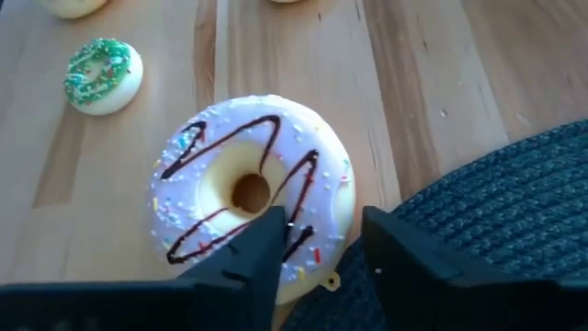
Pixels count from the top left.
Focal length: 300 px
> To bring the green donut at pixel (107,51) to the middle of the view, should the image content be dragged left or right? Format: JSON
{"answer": "right"}
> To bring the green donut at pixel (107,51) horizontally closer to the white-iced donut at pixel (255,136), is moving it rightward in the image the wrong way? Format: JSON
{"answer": "no"}
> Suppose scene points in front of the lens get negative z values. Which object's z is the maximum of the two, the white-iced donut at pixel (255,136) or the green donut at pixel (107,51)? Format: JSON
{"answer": "the white-iced donut"}
